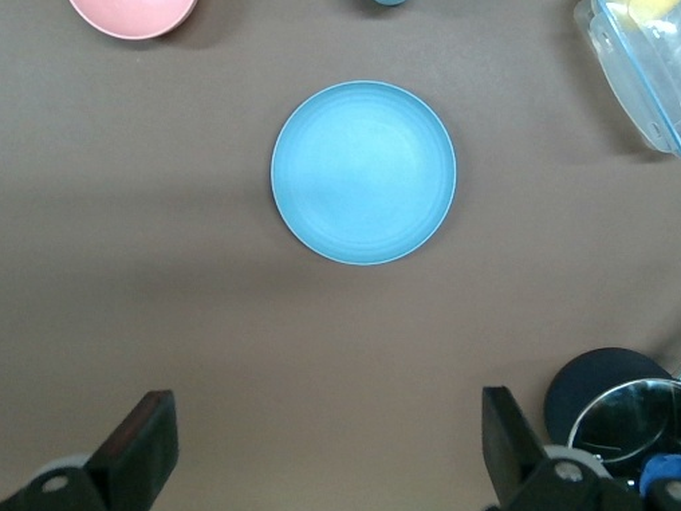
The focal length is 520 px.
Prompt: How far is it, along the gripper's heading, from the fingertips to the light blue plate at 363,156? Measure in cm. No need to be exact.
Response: 43 cm

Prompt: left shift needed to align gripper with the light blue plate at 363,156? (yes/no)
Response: no

